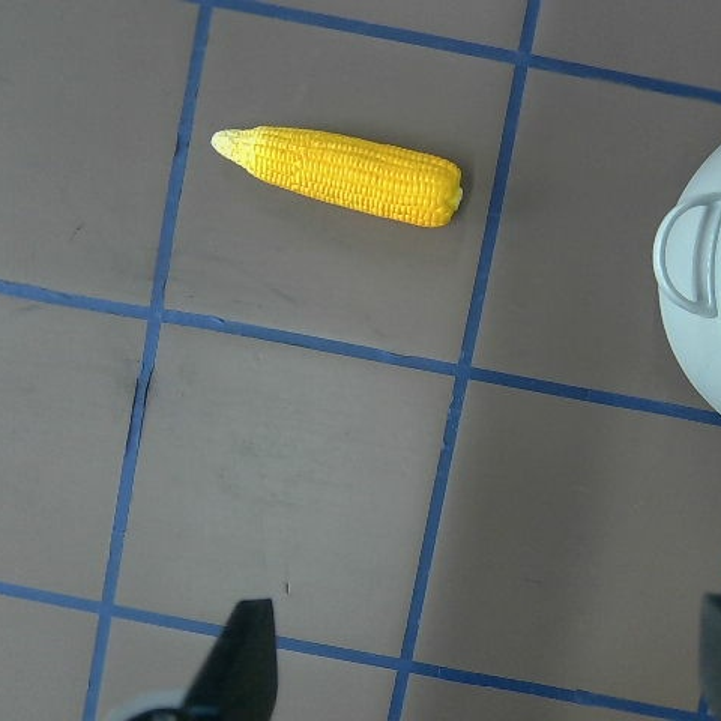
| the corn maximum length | 18.5 cm |
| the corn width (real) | 4.8 cm |
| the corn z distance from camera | 48.1 cm |
